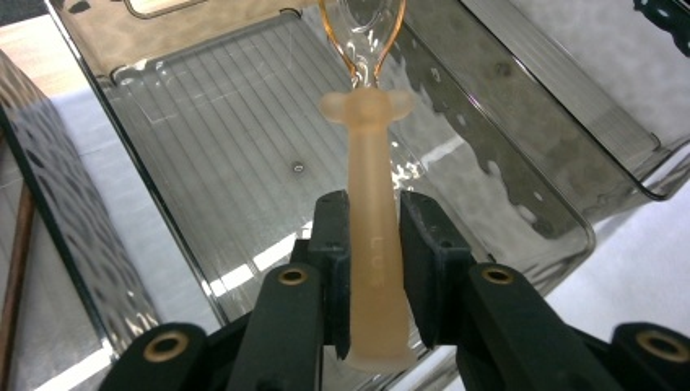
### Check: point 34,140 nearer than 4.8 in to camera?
no

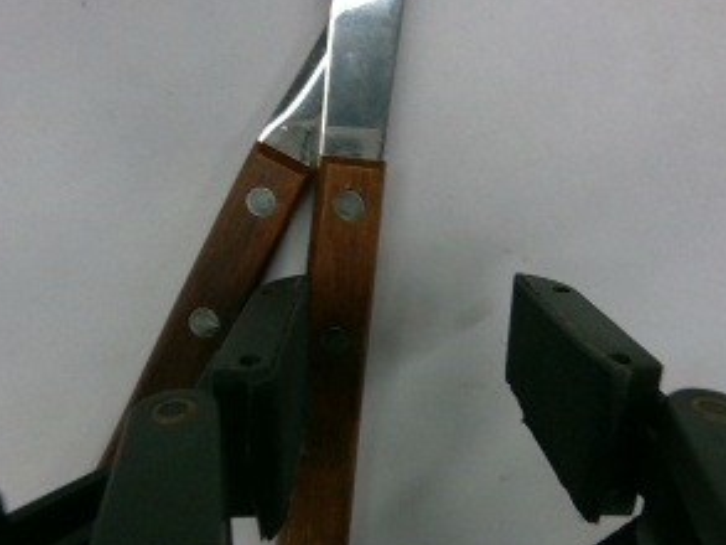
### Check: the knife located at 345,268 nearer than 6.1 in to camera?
yes

